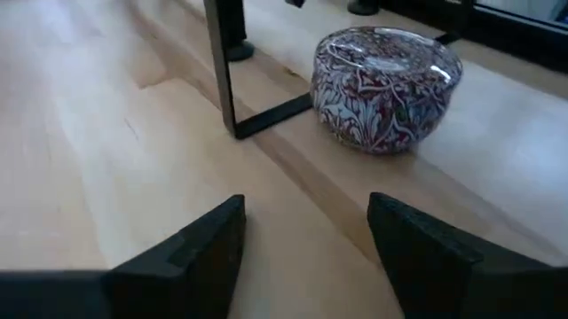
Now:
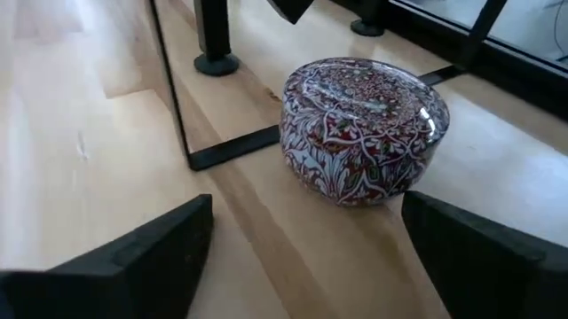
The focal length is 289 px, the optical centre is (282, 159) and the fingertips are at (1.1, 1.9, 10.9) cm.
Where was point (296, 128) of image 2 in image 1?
[332, 83]
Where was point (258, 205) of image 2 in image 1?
[301, 159]
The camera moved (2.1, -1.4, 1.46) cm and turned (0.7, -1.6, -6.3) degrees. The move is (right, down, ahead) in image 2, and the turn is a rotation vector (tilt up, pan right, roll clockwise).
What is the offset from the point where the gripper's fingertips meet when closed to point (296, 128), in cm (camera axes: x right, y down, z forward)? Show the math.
In image 1: (332, 83)
Lens distortion: small
With the camera's turn undone = (332, 83) rotated by (-0.7, 1.6, 6.3) degrees = (348, 93)
Parallax in x = 348 - 296 = 52 px
Pixels from centre = 348 - 282 = 66 px
Depth = (focal length · move right - pixels from centre · move ahead) / parallax = (289 · 2.1 - 66 · 1.46) / 52 = (606.9 - 96.36) / 52 = 510.54 / 52 = 9.8 cm
Right of the camera = (x - centre x) · depth / focal length = (296 - 282) · 9.8 / 289 = 0.5 cm
Down from the camera = (y - centre y) · depth / focal length = (128 - 159) · 9.8 / 289 = -1.1 cm
Offset = (right, down, depth) - fingertips = (0.5, -1.1, 9.8) - (1.1, 1.9, 10.9) = (-0.6, -3.0, -1.1) cm
Is that point where the fingertips would close? no
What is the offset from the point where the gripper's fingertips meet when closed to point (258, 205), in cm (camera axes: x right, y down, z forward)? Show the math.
In image 1: (301, 159)
Lens distortion: small
With the camera's turn undone = (301, 159) rotated by (-0.7, 1.6, 6.3) degrees = (309, 165)
Parallax in x = 309 - 258 = 51 px
Pixels from centre = 309 - 282 = 27 px
Depth = (focal length · move right - pixels from centre · move ahead) / parallax = (289 · 2.1 - 27 · 1.46) / 51 = (606.9 - 39.42) / 51 = 567.48 / 51 = 11.1 cm
Right of the camera = (x - centre x) · depth / focal length = (258 - 282) · 11.1 / 289 = -0.9 cm
Down from the camera = (y - centre y) · depth / focal length = (205 - 159) · 11.1 / 289 = 1.8 cm
Offset = (right, down, depth) - fingertips = (-0.9, 1.8, 11.1) - (1.1, 1.9, 10.9) = (-2.0, -0.1, 0.2) cm
Is that point where the fingertips would close? yes
